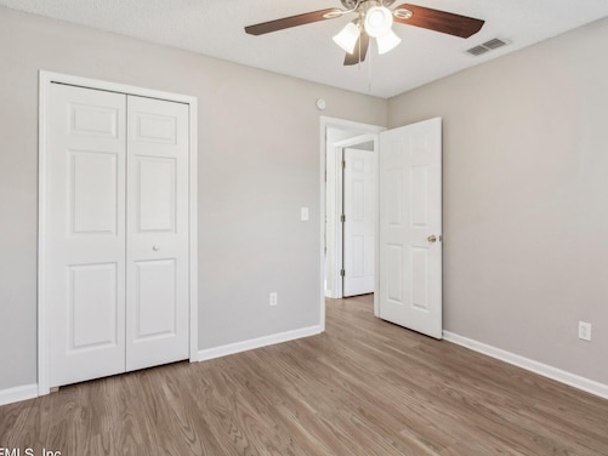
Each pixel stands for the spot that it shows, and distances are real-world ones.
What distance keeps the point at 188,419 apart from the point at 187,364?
783 mm

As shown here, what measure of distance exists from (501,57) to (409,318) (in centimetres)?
254

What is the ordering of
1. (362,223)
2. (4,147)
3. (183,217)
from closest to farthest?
(4,147)
(183,217)
(362,223)

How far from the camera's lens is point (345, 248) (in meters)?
4.89

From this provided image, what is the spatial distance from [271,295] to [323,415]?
1.31m

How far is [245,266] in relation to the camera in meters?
3.11

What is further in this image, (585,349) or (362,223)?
(362,223)

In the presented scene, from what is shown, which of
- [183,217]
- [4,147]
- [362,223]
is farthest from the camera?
[362,223]

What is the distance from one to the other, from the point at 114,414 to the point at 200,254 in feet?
3.95

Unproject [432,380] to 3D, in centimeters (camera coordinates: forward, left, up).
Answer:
(253, -94, -110)

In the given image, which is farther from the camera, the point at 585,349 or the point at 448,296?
the point at 448,296

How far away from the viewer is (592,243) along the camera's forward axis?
7.59 feet

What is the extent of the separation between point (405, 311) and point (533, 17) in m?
2.70

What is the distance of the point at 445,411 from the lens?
2.13 metres

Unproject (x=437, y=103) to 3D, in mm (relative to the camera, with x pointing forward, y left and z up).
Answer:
(3367, -1326, 1234)

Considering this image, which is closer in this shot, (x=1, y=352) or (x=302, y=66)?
(x=1, y=352)

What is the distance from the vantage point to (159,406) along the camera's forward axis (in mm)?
2236

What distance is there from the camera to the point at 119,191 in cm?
259

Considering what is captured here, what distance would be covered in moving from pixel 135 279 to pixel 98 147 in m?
0.99

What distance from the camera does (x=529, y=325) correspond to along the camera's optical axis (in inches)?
105

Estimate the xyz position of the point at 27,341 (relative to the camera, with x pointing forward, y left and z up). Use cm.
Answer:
(235, 180, -74)

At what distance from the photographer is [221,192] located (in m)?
2.98

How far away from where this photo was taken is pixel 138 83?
2633mm
